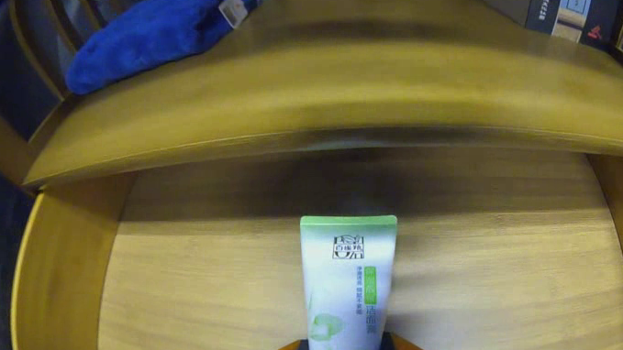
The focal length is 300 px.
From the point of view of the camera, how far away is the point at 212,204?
271mm

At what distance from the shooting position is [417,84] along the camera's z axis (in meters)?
0.14

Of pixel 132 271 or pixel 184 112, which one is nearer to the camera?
pixel 184 112

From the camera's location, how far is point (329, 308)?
0.366ft

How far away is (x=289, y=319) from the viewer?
19.0cm

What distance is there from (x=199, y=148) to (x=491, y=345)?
0.23 m

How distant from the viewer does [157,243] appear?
258 millimetres

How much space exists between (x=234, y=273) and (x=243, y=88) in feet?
0.52

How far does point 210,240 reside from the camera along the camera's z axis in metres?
0.25

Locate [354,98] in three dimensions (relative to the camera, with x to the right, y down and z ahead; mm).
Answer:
(19, -42, 135)

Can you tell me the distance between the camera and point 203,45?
20.4 cm

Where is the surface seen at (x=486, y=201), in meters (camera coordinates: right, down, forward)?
(0.145, 0.020, 0.220)

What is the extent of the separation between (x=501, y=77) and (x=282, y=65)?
0.12m

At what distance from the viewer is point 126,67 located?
0.20m

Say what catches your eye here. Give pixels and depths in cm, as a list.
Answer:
- blue cloth [158,30]: 18.1 cm
- open wooden drawer [502,314]: 15.9 cm
- wooden countertop [355,94]: 13.7 cm

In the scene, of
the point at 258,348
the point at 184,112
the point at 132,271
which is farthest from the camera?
the point at 132,271

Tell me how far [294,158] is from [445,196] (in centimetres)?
14.1

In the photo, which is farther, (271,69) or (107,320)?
(107,320)
